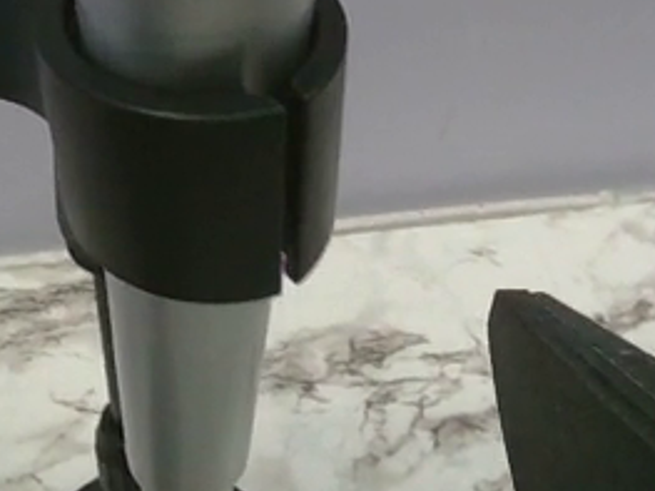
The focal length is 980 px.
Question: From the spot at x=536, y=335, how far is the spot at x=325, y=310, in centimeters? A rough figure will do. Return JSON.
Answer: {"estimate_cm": 38}

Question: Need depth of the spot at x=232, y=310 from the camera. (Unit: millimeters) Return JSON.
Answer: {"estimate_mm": 179}

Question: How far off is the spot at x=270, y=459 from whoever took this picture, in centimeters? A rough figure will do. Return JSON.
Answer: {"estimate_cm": 45}

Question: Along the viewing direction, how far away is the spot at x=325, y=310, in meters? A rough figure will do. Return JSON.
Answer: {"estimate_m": 0.50}

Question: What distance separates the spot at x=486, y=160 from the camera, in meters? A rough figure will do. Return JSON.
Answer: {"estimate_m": 0.54}

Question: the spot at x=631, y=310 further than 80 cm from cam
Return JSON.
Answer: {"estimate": false}

